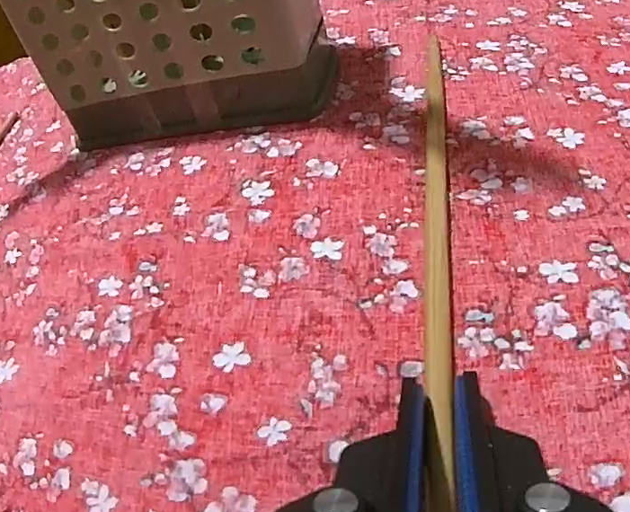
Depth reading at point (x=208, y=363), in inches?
6.0 in
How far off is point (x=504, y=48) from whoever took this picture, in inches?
8.8 in
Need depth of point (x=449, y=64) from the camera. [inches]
8.8 in
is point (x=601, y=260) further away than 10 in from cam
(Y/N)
N
